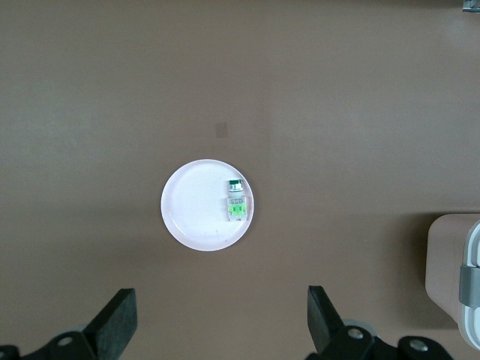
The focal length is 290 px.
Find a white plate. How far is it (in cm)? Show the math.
Location: (196, 217)
Opposite edges: (160, 205), (253, 205)
Apparent span = 253 - 160 = 93 px
Real span ≈ 18.6 cm
Distance from the camera = focal length × real span / apparent span = 290 × 18.6 / 93 = 58.0 cm
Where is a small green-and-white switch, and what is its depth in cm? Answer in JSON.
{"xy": [236, 203], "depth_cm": 57.2}
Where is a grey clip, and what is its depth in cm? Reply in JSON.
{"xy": [466, 285], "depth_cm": 46.5}
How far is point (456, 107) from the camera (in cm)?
59.7
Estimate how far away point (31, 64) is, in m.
0.57
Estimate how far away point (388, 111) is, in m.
0.59
